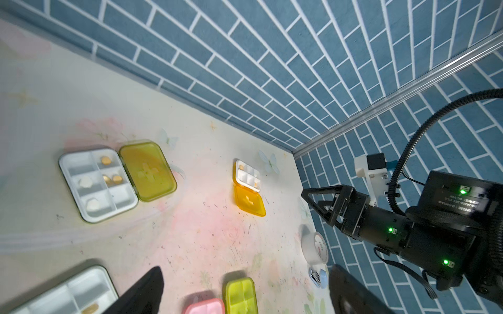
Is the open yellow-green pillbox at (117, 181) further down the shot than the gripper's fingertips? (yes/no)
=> No.
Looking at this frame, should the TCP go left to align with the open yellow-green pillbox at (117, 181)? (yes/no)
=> Yes
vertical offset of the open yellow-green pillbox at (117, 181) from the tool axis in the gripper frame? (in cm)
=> Down: 5.3 centimetres.
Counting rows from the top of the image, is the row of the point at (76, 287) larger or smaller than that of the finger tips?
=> Larger.
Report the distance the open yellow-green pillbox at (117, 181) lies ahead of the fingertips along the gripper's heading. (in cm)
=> Approx. 17.5 centimetres.
